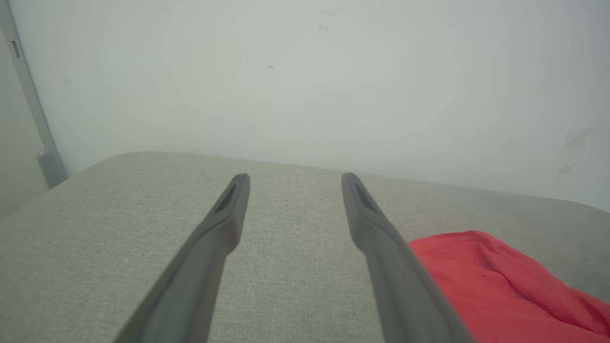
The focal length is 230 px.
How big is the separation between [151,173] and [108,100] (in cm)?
35.8

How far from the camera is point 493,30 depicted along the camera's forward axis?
1.572ft

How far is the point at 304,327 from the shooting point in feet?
0.634

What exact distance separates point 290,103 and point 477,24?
437mm

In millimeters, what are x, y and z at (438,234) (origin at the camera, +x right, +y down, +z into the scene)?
(185, 97, 313)

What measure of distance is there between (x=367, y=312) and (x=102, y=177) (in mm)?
416

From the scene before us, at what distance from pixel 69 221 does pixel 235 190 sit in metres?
0.312

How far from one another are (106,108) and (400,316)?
766 mm

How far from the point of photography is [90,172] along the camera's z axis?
1.227 ft

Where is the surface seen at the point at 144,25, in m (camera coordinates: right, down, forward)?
(-0.346, -0.304, 0.494)

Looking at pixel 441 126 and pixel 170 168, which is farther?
pixel 441 126

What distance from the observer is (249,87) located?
1.805ft

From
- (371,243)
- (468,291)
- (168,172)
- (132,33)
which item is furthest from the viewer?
(132,33)

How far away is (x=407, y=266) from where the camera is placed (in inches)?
2.44

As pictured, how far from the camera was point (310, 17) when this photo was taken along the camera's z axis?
1.581 ft

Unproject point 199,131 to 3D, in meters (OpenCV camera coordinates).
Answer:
(-0.267, -0.085, 0.603)

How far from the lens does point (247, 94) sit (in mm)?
557

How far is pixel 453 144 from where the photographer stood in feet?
1.968

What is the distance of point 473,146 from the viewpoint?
60.1cm

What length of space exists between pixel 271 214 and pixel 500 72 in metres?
0.606

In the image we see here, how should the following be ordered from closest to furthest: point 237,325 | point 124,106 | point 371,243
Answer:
point 371,243, point 237,325, point 124,106

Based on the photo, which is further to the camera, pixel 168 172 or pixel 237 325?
pixel 168 172

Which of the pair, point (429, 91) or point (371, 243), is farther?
point (429, 91)
